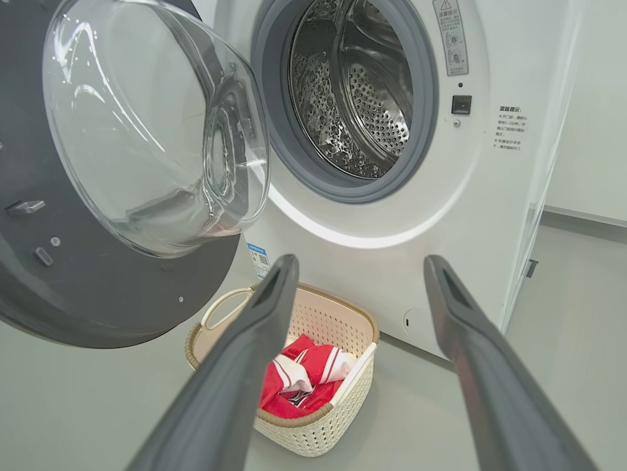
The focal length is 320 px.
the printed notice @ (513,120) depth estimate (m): 0.330
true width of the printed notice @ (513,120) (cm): 3.2
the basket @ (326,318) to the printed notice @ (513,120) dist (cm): 41.6
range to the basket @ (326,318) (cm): 58.9
